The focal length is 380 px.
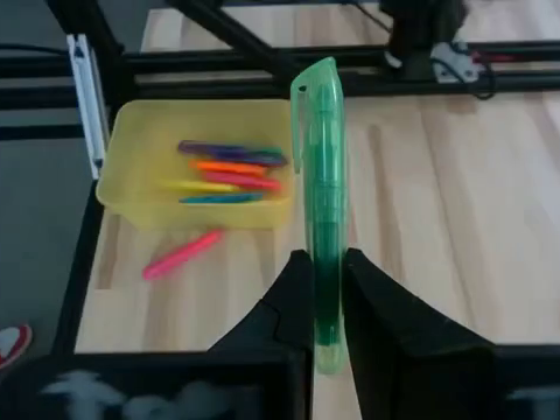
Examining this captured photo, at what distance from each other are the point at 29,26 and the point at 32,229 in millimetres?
1147

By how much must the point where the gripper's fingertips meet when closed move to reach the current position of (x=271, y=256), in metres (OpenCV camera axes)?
(-0.024, 0.029, 0.284)

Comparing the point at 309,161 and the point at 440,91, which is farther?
the point at 440,91

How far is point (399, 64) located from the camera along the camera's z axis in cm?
45.8

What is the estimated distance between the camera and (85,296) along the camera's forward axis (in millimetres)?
383

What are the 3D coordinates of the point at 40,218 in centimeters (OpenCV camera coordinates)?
(-84.8, 3.1, 137.9)

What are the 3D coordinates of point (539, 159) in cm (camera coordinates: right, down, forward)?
(30.6, -6.0, 43.0)

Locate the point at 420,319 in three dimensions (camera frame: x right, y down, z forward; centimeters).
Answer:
(2.5, 2.0, 6.7)

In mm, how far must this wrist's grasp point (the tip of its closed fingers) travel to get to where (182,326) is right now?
293

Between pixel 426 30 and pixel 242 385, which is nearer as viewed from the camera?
pixel 242 385

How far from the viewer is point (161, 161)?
1.467ft

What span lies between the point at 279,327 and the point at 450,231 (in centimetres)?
37.7

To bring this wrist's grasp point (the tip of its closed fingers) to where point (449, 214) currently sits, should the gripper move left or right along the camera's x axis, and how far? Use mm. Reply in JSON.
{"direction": "right", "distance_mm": 169}

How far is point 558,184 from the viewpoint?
0.414m

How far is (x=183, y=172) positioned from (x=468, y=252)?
0.322m

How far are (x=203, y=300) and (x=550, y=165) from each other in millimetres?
417

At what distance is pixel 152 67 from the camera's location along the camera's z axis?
504 millimetres

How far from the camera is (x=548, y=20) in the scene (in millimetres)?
536

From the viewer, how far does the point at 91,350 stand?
14.13 inches

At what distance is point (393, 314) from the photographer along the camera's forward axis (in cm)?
7.0

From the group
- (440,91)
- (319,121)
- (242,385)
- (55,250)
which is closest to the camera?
(242,385)

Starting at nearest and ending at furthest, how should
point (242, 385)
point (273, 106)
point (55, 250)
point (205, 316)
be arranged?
point (242, 385), point (205, 316), point (273, 106), point (55, 250)

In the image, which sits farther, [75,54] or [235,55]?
[235,55]

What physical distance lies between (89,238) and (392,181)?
0.336 meters

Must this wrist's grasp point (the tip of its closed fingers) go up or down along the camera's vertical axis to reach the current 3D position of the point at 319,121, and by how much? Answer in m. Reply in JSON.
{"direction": "up", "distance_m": 0.042}

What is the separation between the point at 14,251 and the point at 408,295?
61.29 inches

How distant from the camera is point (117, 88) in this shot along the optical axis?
0.454 m
